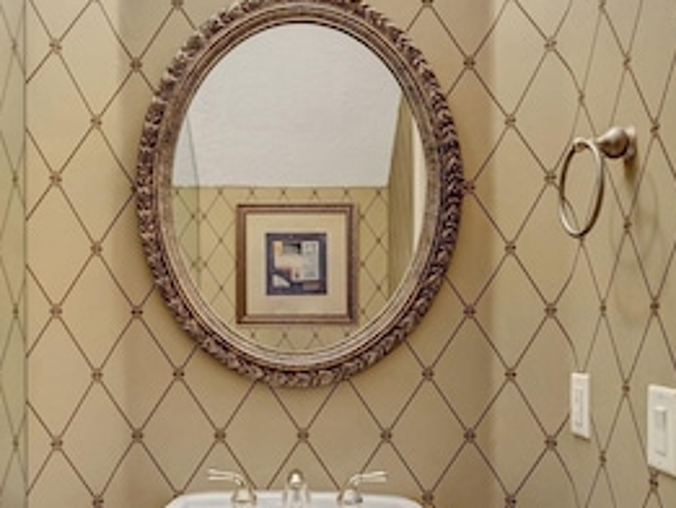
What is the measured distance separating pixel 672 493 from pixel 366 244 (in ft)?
2.64

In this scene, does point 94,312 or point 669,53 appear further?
point 94,312

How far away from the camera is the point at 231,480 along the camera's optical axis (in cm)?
170

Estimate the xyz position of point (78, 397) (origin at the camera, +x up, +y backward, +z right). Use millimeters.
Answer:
(-298, -1663, -537)

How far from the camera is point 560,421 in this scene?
161 centimetres

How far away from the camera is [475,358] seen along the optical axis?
1760mm

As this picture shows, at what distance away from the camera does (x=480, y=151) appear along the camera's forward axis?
1.80 meters

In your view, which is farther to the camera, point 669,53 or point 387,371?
point 387,371

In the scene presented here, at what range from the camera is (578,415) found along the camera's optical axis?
1.54 m

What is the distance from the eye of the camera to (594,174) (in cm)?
151

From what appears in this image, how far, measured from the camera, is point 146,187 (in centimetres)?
172

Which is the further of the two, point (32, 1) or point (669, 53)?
point (32, 1)

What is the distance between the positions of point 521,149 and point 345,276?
1.45 ft

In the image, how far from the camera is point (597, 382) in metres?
1.48

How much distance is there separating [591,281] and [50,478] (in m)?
1.13

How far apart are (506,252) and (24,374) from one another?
1.02 metres

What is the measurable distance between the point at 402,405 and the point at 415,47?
29.7 inches

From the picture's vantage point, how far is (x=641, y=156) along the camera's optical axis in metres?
1.32

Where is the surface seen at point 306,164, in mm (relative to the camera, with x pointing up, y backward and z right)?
(186, -1791, -70)

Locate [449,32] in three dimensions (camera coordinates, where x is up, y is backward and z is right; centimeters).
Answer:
(46, -182, 23)

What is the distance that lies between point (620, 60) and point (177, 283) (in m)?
0.93
